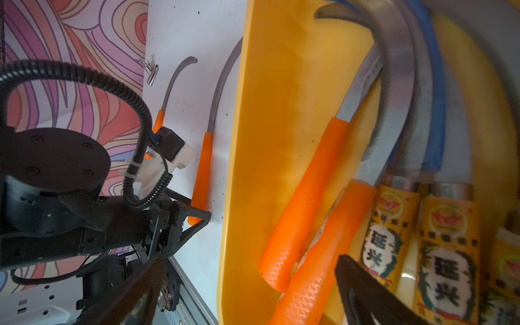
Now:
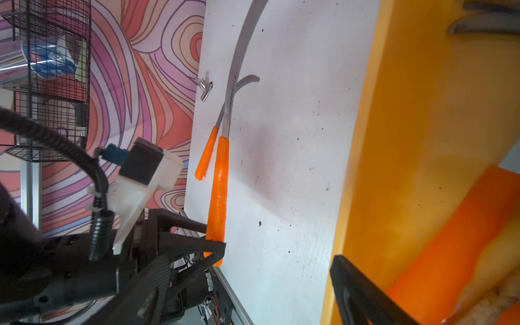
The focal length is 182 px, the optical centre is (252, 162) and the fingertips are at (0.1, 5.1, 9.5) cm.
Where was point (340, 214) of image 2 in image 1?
[230, 158]
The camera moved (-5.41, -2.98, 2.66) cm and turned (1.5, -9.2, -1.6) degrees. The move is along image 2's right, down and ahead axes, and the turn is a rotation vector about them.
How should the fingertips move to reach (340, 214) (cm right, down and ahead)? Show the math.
In image 1: (230, 158)
Lens distortion: small
With the camera's turn undone = (230, 158) rotated by (-1.5, 9.2, 1.6) degrees = (259, 163)
Shift in x = 259 − 340 = -81 px
Pixels from centre = 259 − 252 = 7 px
Depth = (focal length × move right − pixels from centre × move ahead) ÷ shift = (182 × (-5.41) − 7 × 2.66) ÷ (-81) = (-984.62 − 18.62) ÷ (-81) = -1003.24 ÷ (-81) = 12.4 cm
Right of the camera ≈ 6.0 cm
Down from the camera ≈ 3.3 cm
Offset = (right, down, depth) − fingertips = (6.0, 3.3, 12.4) − (0.1, 5.1, 9.5) = (5.9, -1.8, 2.9) cm
Between the fingers? no
